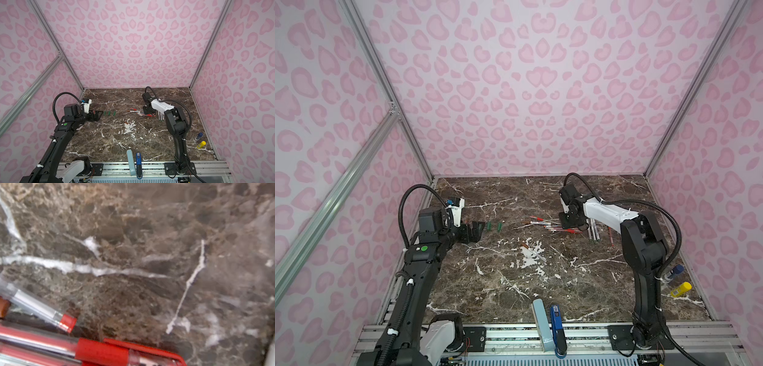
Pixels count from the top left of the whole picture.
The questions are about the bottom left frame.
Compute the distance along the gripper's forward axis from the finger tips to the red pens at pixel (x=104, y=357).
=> 0.8 centimetres.
